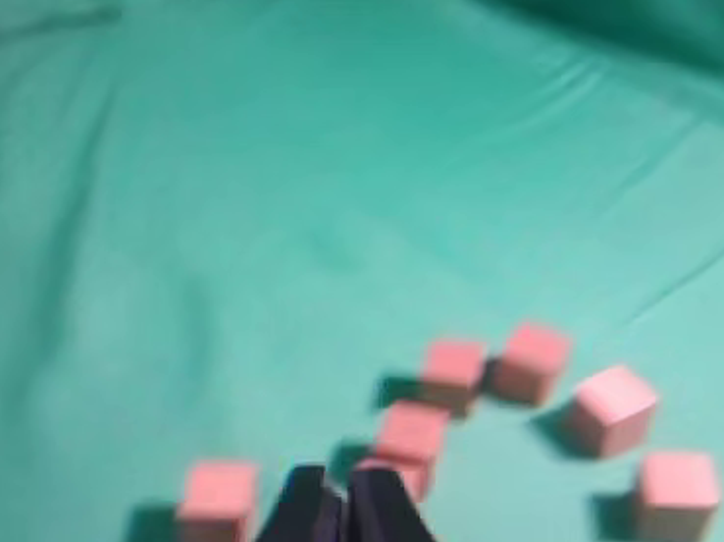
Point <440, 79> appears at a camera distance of eight hundred sixty millimetres.
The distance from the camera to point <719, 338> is five hundred seventy-nine millimetres.
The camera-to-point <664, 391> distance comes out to five hundred forty-one millimetres.
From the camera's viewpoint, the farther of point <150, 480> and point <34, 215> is point <34, 215>.
